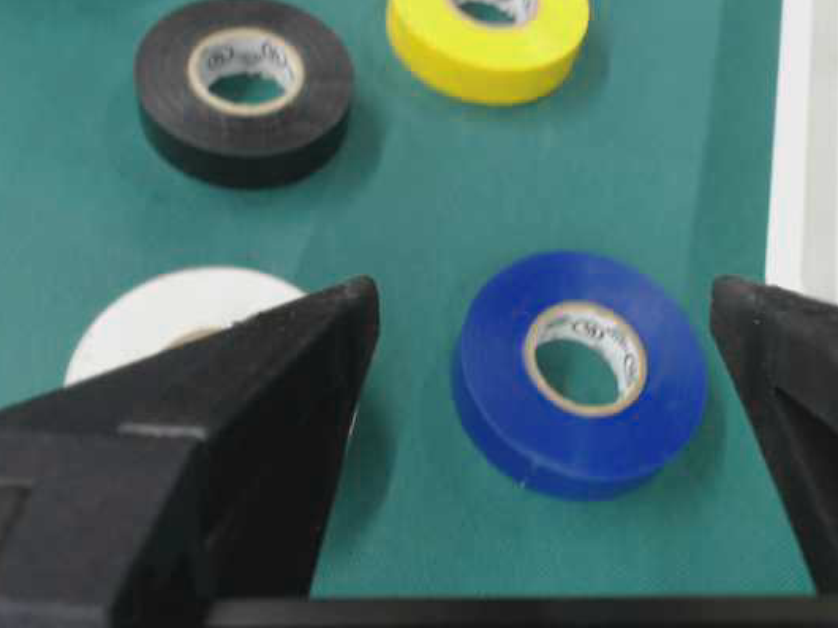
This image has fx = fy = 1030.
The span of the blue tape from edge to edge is 7.6 cm.
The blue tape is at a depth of 29.2 cm.
